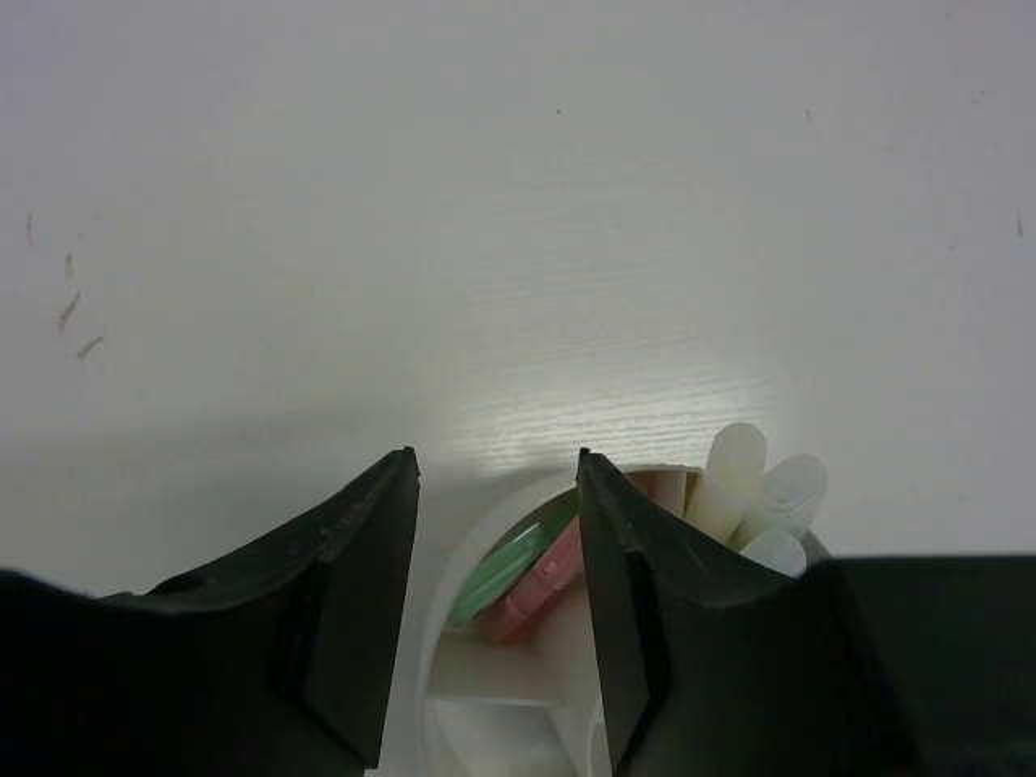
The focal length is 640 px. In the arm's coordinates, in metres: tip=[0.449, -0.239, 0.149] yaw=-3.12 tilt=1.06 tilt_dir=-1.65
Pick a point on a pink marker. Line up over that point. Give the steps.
Pink marker: at (505, 622)
Spot straight below the gripper: (457, 486)
Error right in the picture: about 0.014 m
Error up in the picture: about -0.049 m
Picture right, in the arm's axes = (cos(yaw), sin(yaw)) = (cos(-3.12), sin(-3.12)) = (-1.000, -0.022)
Picture up, in the arm's axes = (-sin(yaw), cos(yaw)) = (0.022, -1.000)
Move = error right * picture right + error up * picture up = 0.014 * (-1.000, -0.022) + (-0.049) * (0.022, -1.000) = (-0.015, 0.049) m
New position = tip + move = (0.449, -0.239) + (-0.015, 0.049) = (0.434, -0.190) m
Length of the move = sqrt((-0.015)^2 + 0.049^2) = 0.051 m
Lined up before the move (within 0.02 m)? 0.051 >= 0.02, so no
